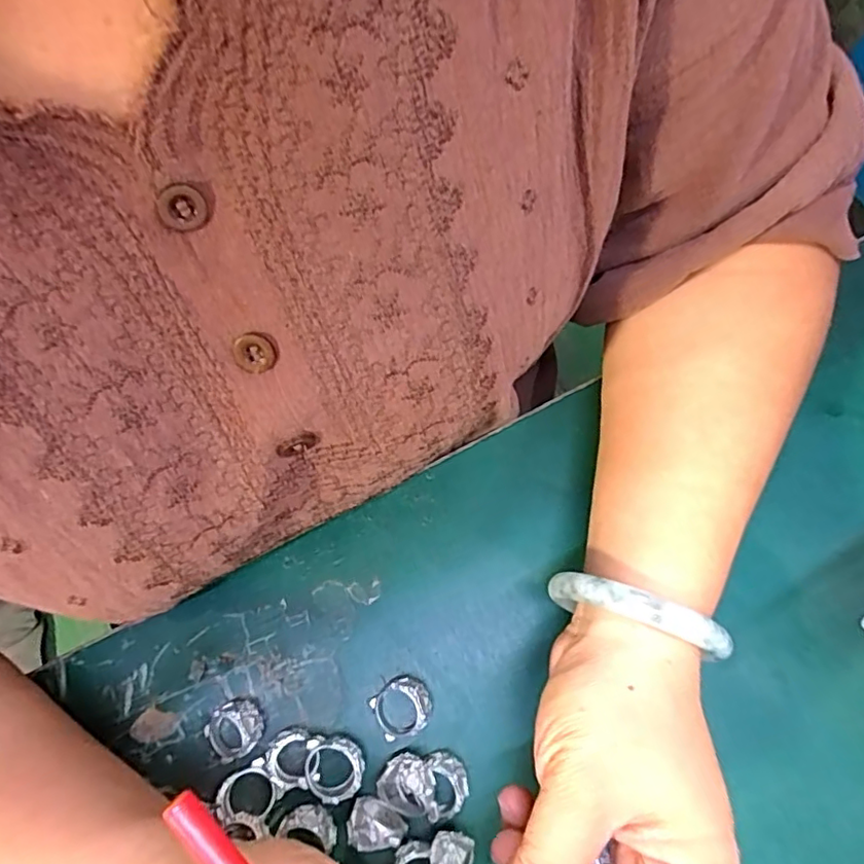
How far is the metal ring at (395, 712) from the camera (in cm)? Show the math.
Opposite edges: (389, 680), (416, 734)
Physical size ≈ 2.7 cm
Apparent size = √((416 - 389)² + (734 - 680)²) = 60 px
Focal length ≈ 590 px
Distance from the camera = focal length × physical size / apparent size = 590 × 2.7 / 60 = 26.6 cm
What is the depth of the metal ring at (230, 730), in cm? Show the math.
Opposite edges: (209, 745), (263, 714)
Physical size ≈ 2.7 cm
Apparent size = √((263 - 209)² + (745 - 714)²) = 62 px
Distance from the camera = focal length × physical size / apparent size = 590 × 2.7 / 62 = 25.7 cm
